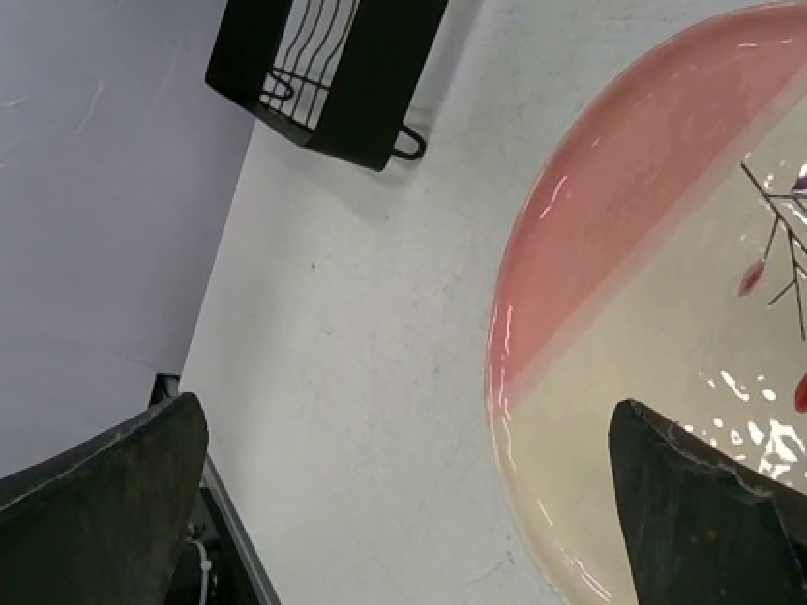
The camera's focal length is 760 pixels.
From where the picture was taken, the plate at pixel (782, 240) is about 22 centimetres away.
Relative to the end effector, the plate falls on the right.
